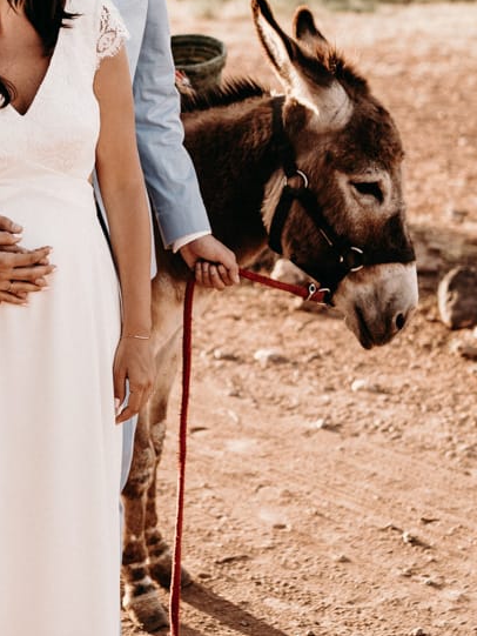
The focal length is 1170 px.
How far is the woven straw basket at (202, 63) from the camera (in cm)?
481.6
